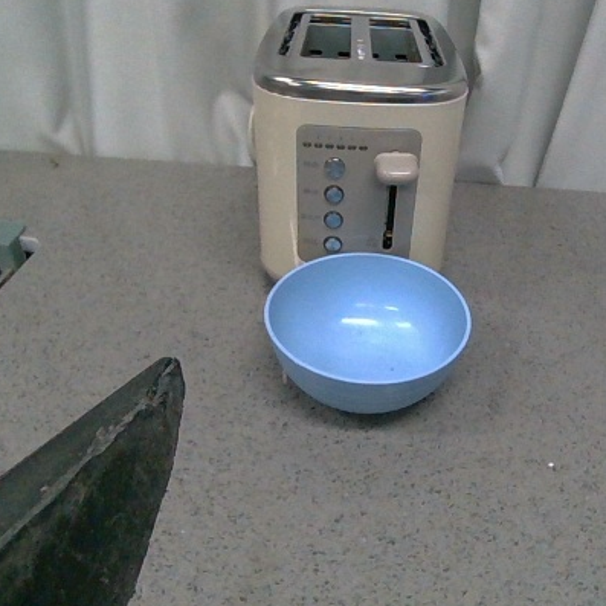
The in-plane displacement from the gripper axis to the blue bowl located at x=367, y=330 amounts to 14 mm left and 204 mm down.
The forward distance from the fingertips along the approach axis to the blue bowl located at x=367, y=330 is 299 mm.
